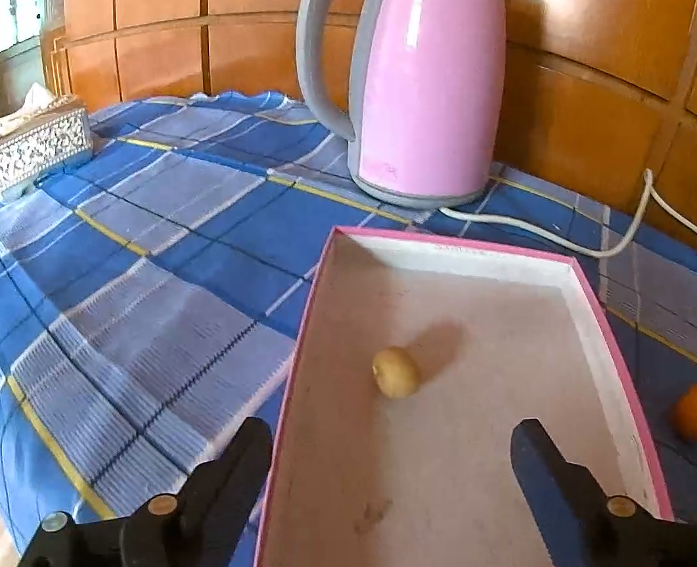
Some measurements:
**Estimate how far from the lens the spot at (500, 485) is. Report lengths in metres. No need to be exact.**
approximately 0.17 metres

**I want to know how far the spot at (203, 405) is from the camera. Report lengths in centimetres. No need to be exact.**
approximately 20 centimetres

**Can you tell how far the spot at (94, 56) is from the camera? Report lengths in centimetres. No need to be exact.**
approximately 81 centimetres

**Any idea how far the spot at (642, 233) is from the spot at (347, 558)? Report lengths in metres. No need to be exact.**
approximately 0.44 metres

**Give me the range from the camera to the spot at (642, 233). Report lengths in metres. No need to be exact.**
approximately 0.37 metres

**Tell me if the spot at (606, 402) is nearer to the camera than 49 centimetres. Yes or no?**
yes

